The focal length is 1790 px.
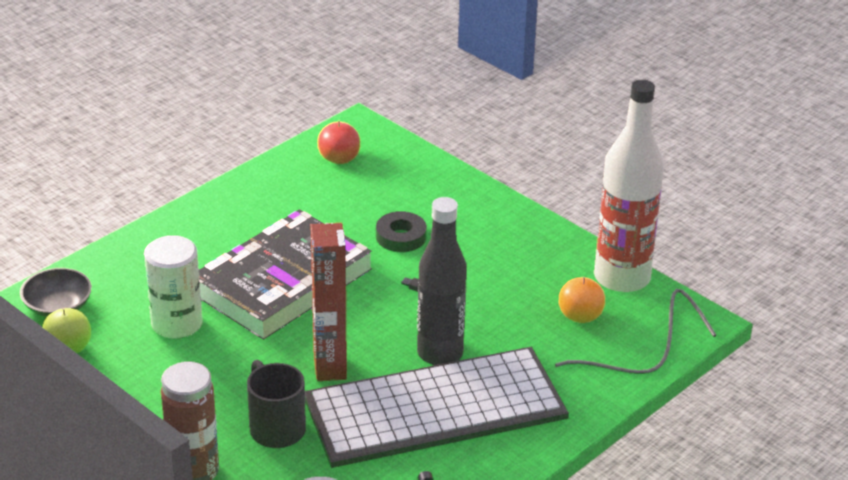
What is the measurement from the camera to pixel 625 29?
4.228 metres

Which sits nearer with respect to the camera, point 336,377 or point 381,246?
point 336,377

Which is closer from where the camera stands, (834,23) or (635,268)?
(635,268)

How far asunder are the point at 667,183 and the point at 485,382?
5.253 feet

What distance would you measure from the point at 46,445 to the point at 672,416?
5.410ft

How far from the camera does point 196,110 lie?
12.847ft

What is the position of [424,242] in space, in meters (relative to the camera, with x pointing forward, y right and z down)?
(2.466, 0.001, 0.003)

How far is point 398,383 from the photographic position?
2210mm

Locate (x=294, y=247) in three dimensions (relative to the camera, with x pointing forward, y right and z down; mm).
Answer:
(2403, -174, 10)

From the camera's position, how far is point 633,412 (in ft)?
7.222

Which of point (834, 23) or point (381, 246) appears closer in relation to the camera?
point (381, 246)

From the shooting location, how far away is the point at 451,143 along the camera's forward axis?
3832 millimetres

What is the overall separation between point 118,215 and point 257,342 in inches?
54.42

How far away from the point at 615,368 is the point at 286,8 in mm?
2216

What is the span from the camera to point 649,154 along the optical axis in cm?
227.4

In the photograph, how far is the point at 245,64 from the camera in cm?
407.2

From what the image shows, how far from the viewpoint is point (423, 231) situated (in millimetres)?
2457

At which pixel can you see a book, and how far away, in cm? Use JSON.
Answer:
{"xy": [272, 275], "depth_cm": 235.4}
